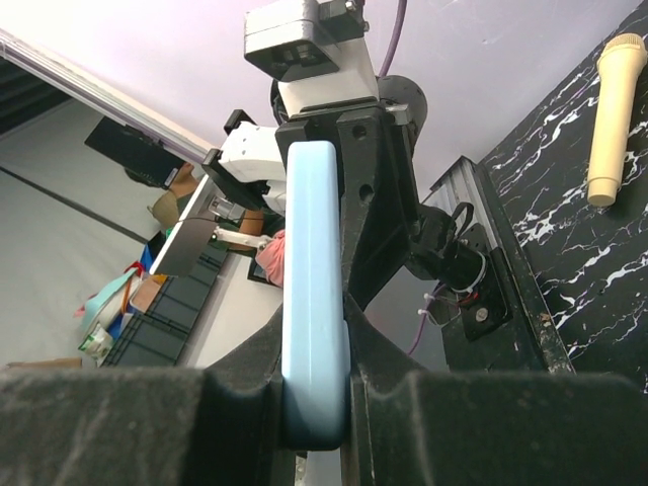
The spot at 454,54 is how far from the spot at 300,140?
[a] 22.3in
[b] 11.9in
[a] 22.3in
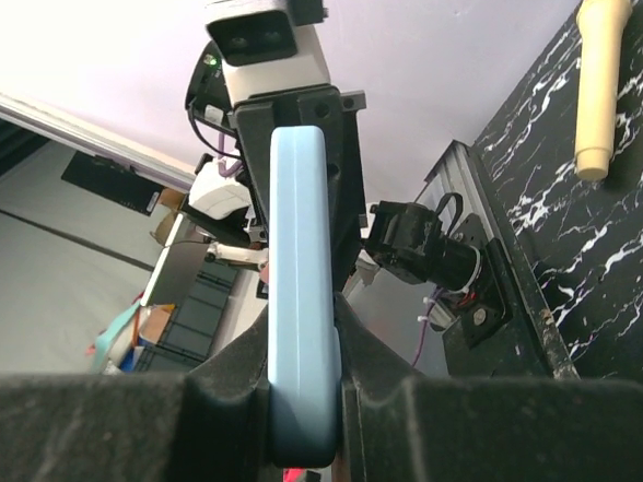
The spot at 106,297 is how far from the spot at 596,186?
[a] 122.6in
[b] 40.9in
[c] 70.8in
[a] 122.6in
